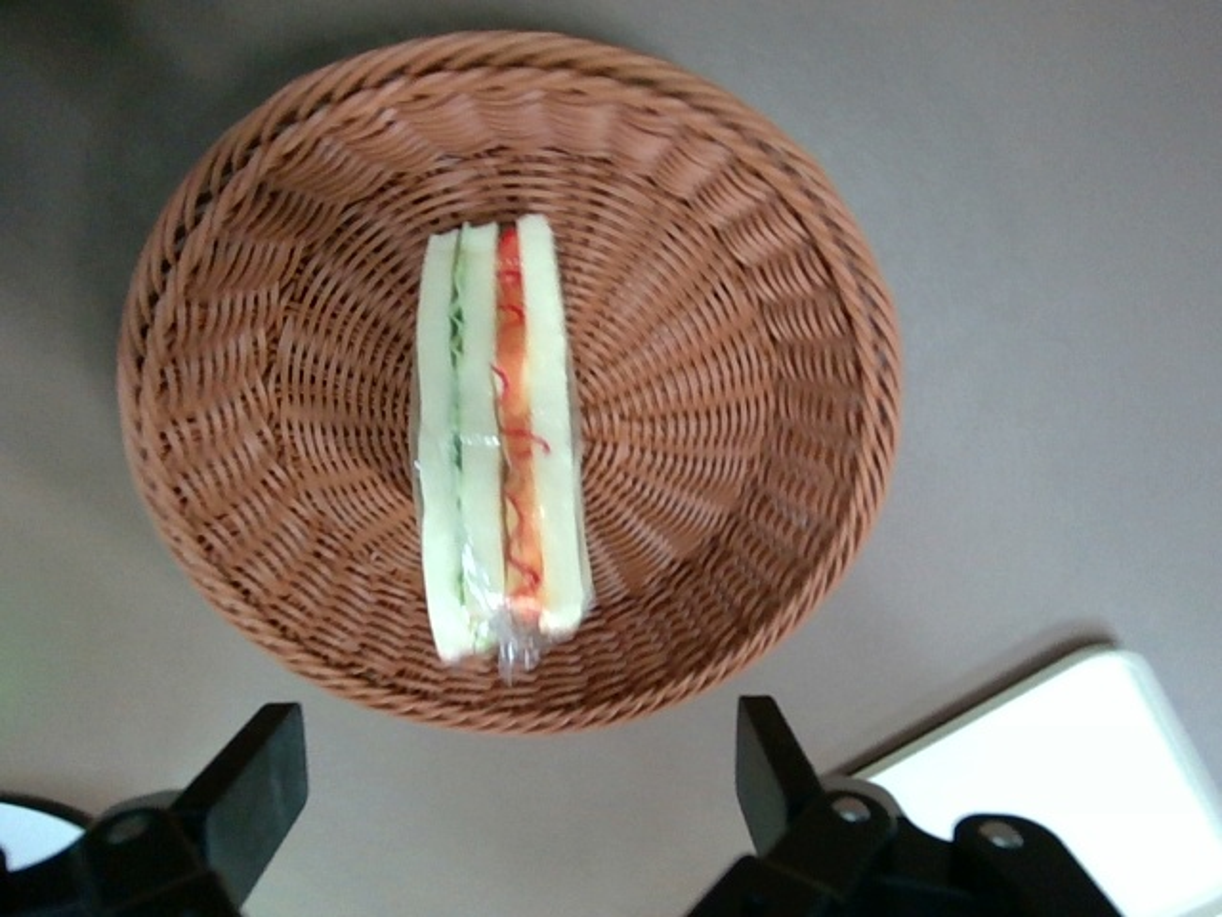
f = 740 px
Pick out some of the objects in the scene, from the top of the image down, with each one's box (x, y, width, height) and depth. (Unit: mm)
brown wicker basket: [118, 32, 781, 700], 312 mm
wrapped sandwich: [414, 216, 178, 460], 244 mm
white rectangular object: [857, 650, 365, 267], 488 mm

